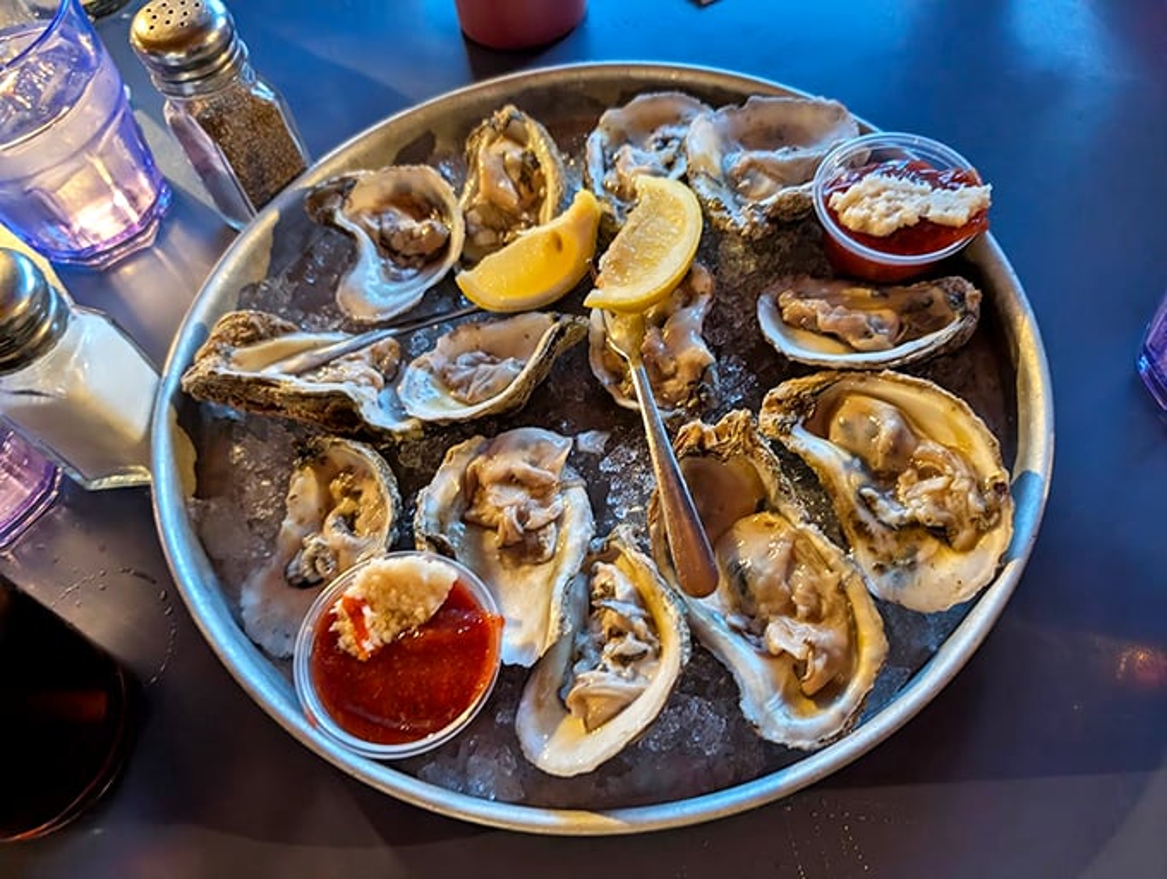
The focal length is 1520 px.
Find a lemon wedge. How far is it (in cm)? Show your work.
Pixel: (536, 261)
Edges: (474, 303), (599, 213)
Span in the image = √((599 − 474)² + (303 − 213)²) = 154 px
Actual span ≈ 6.6 cm
Distance = focal length × actual span / span in the image = 1520 × 6.6 / 154 = 65.1 cm
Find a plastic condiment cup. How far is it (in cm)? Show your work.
Pixel: (316, 642)
Edges: (304, 711), (491, 596)
Span in the image = √((491 − 304)² + (711 − 596)²) = 220 px
Actual span ≈ 8.0 cm
Distance = focal length × actual span / span in the image = 1520 × 8.0 / 220 = 55.3 cm
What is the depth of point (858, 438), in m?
0.61
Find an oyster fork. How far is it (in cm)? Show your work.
Pixel: (665, 466)
Edges: (620, 315), (702, 596)
Span in the image = √((702 − 620)² + (596 − 315)²) = 293 px
Actual span ≈ 11.0 cm
Distance = focal length × actual span / span in the image = 1520 × 11.0 / 293 = 57.1 cm
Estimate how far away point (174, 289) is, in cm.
74.2
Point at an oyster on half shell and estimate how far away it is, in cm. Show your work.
Pixel: (776, 591)
Edges: (701, 423), (834, 735)
Span in the image = √((834 − 701)² + (735 − 423)²) = 339 px
Actual span ≈ 12.7 cm
Distance = focal length × actual span / span in the image = 1520 × 12.7 / 339 = 56.9 cm
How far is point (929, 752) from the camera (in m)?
0.57
